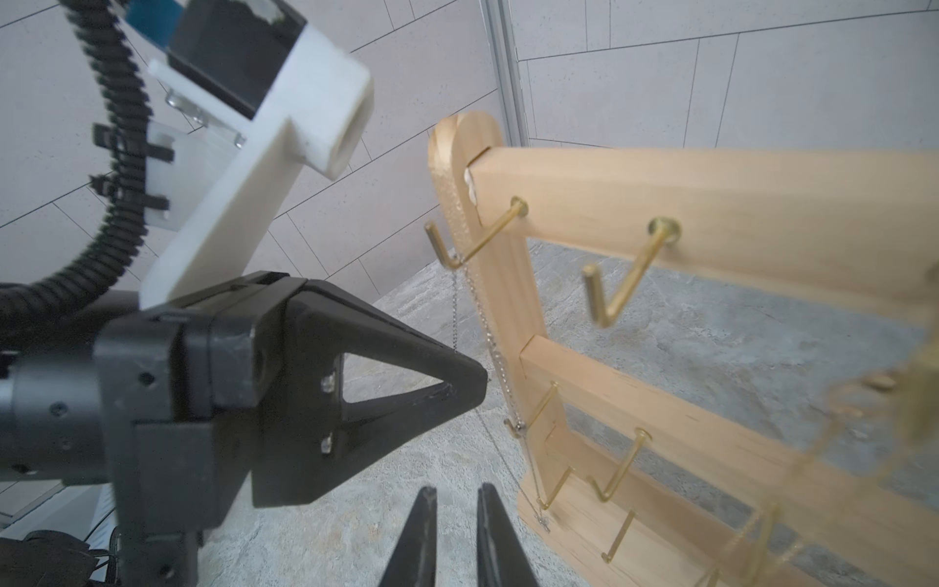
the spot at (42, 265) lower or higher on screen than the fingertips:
Higher.
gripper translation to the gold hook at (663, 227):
Right by 2 in, up by 3 in, forward by 0 in.
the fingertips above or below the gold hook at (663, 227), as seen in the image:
Below.
